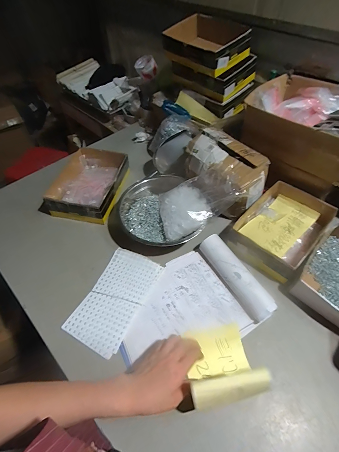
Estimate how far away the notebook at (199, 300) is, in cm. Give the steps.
Edge pixels: (122, 356), (252, 274)
Real size ≈ 33.9 cm
Size in the image = sqrt((252 - 122)^2 + (356 - 274)^2) = 154 px
Focal length ≈ 240 px
Distance from the camera = focal length * real size / size in the image = 240 * 33.9 / 154 = 52.8 cm
